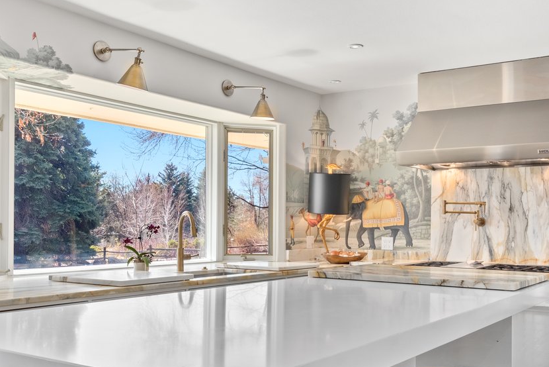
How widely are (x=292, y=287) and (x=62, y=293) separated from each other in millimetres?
1226

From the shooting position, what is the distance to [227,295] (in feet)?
7.04

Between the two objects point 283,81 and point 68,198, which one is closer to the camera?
point 68,198

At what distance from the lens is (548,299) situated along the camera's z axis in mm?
2461

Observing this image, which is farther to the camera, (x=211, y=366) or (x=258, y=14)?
(x=258, y=14)

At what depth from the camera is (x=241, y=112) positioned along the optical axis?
4987 millimetres

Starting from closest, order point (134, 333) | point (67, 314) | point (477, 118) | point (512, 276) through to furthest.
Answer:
point (134, 333)
point (67, 314)
point (512, 276)
point (477, 118)

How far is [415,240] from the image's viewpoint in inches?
208

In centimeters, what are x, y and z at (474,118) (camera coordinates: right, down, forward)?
(152, -48, 456)

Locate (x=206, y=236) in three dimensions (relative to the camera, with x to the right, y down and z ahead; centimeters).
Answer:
(-51, 43, 486)

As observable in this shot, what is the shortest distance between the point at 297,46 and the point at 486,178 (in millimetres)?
1872

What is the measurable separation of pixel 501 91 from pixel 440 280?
95.1 inches

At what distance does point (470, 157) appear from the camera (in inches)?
175

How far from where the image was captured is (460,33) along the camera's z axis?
3866mm

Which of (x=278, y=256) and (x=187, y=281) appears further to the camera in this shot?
(x=278, y=256)

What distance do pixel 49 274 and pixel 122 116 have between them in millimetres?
1147

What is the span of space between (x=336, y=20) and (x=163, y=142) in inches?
61.7

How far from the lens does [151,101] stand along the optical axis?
4212mm

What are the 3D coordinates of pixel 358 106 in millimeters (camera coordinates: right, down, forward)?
(795, -696, 5707)

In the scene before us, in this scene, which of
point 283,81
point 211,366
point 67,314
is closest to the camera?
point 211,366

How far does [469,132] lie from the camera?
177 inches

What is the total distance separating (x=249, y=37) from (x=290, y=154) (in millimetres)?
1553

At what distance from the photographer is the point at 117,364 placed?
3.47ft
